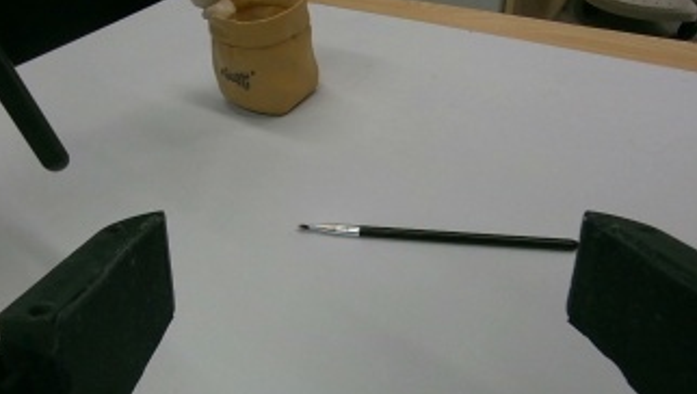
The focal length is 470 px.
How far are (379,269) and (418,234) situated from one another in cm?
3.1

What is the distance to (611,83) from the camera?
0.358m

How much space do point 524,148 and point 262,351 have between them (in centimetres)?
20.9

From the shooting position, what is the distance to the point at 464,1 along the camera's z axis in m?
1.484

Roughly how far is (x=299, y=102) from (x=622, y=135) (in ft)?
0.754

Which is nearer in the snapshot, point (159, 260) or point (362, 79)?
point (159, 260)

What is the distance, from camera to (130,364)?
0.074 meters

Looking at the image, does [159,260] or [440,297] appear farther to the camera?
[440,297]

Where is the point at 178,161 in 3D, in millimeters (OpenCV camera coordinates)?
(-124, -26, 339)

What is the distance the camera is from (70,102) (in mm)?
426

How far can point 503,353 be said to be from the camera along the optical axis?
207 millimetres

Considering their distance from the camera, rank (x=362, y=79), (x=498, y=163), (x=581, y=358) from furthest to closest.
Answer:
(x=362, y=79)
(x=498, y=163)
(x=581, y=358)

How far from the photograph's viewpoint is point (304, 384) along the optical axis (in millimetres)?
204

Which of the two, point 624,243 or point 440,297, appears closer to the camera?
point 624,243

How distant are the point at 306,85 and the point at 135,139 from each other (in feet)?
0.467

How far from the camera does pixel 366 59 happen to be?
0.428 m

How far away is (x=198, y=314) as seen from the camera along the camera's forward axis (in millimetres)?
236

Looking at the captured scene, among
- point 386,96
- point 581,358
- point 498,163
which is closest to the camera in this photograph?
point 581,358

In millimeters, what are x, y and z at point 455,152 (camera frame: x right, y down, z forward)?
(71, -29, 315)

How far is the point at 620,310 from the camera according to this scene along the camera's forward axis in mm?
86

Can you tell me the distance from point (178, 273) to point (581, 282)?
21.7cm

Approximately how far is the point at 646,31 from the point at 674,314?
1.993 meters

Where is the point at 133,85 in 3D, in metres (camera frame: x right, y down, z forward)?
(-0.204, -0.106, 0.438)
